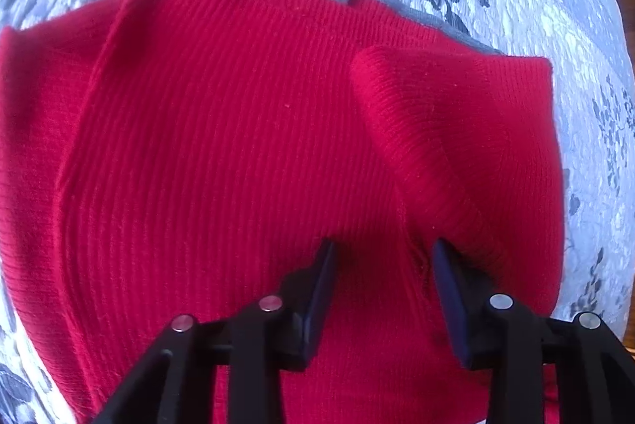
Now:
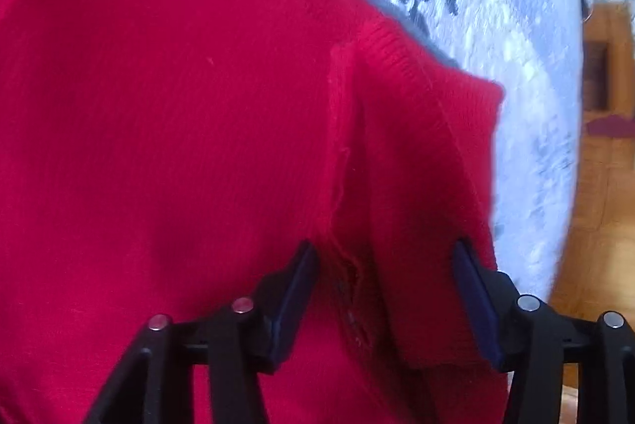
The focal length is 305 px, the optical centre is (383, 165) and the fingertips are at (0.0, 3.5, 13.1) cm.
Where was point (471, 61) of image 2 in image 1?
[515, 46]
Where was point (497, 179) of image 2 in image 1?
[564, 153]
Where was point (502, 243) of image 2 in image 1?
[582, 214]
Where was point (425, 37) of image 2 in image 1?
[466, 35]
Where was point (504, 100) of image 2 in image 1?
[553, 74]
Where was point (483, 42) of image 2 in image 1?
[521, 25]
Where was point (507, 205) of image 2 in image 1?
[579, 176]
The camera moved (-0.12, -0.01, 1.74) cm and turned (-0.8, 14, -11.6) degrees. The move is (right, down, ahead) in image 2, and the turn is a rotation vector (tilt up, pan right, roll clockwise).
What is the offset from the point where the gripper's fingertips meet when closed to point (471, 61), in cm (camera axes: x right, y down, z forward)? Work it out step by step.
Same point in image 1: (515, 46)
Lens distortion: too large to triangulate
Depth by eye ≈ 25.5 cm
Right of the camera ≈ 7.9 cm
Down from the camera ≈ -9.4 cm
From the fingertips = (right, down, depth) − fingertips = (7.9, -9.4, 25.5) − (0.0, 3.5, 13.1) = (7.9, -12.9, 12.4) cm
Between the fingers? no
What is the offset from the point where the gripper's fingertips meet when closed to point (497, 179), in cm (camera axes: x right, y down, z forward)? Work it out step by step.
Same point in image 1: (564, 153)
Lens distortion: too large to triangulate
Depth by eye ≈ 30.5 cm
Right of the camera ≈ 12.0 cm
Down from the camera ≈ 1.5 cm
From the fingertips = (right, down, depth) − fingertips = (12.0, 1.5, 30.5) − (0.0, 3.5, 13.1) = (12.0, -2.0, 17.4) cm
Between the fingers? no
